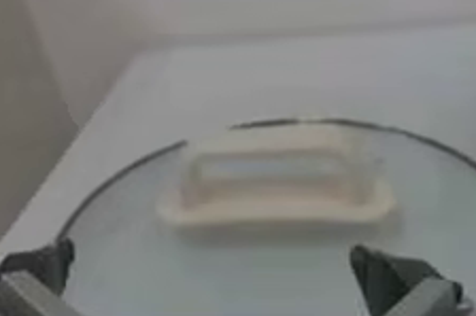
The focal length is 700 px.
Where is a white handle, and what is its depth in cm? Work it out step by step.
Position in the image: (275, 177)
Edge pixels: (180, 178), (376, 172)
Size in the image = sqrt((376 - 180)^2 + (178 - 172)^2) = 196 px
Actual size: about 11.3 cm
Distance = focal length * actual size / size in the image = 700 * 11.3 / 196 = 40.4 cm
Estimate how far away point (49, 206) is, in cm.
49.9
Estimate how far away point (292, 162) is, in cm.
40.1
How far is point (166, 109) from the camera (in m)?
0.61
